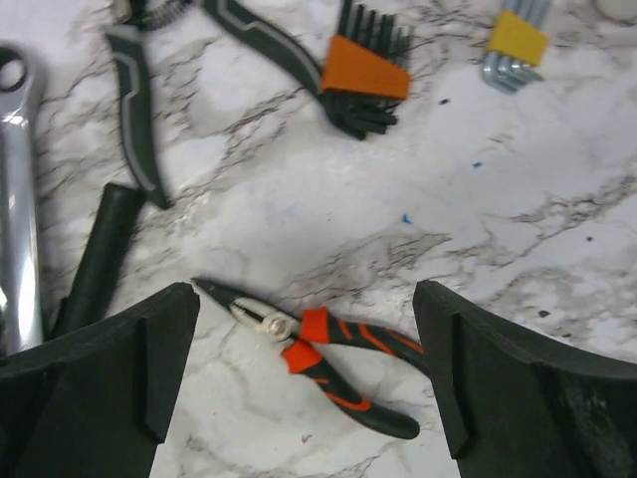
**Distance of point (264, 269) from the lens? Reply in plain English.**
23.5 centimeters or so.

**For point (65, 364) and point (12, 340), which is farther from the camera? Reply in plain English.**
That would be point (12, 340).

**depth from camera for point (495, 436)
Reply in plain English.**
That's 8.4 centimeters.

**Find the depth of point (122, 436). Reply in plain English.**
Roughly 9.4 centimeters from the viewpoint.

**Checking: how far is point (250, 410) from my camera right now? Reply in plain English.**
About 24.2 centimeters.

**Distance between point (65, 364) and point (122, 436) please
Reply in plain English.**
Looks like 3.1 centimeters.

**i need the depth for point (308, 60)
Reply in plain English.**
21.7 centimeters.

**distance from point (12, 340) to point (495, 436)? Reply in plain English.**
Just about 24.1 centimeters.

